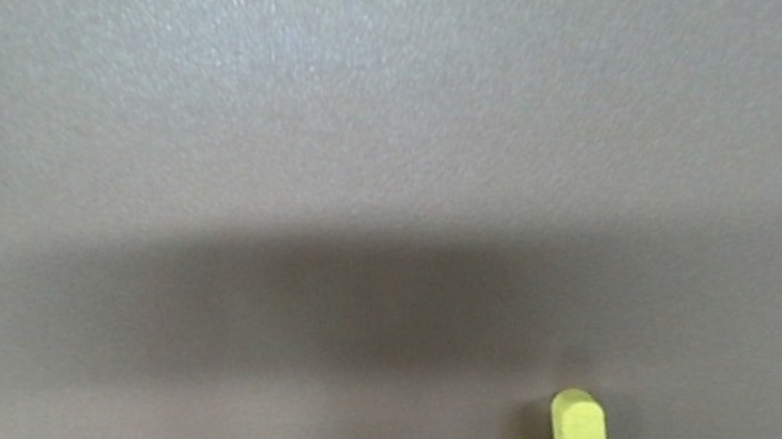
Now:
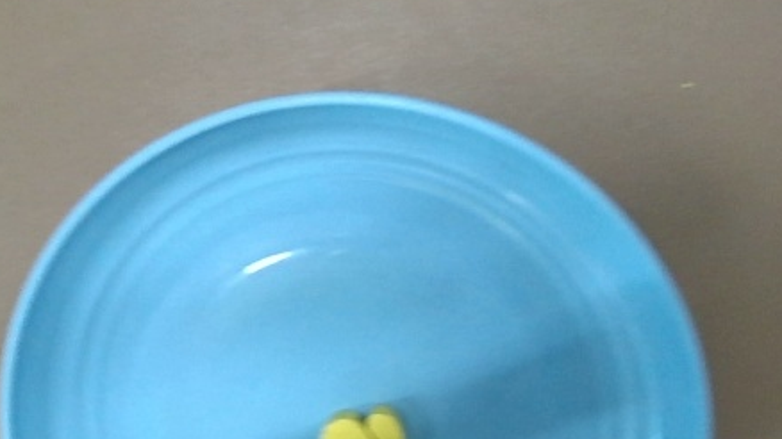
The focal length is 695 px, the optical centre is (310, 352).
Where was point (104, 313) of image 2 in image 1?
out of view
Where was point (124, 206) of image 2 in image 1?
out of view
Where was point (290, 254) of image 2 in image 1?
out of view
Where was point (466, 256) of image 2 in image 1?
out of view
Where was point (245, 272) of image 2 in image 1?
out of view
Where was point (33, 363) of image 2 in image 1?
out of view
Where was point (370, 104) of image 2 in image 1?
out of view
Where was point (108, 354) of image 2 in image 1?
out of view
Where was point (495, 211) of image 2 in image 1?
out of view
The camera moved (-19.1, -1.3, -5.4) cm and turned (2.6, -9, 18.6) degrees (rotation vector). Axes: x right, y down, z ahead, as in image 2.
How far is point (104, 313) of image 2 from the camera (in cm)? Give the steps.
In image 1: out of view, so can't triangulate
Depth by eye ≈ 20.4 cm
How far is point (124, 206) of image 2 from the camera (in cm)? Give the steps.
In image 1: out of view, so can't triangulate
Depth by eye ≈ 18.9 cm
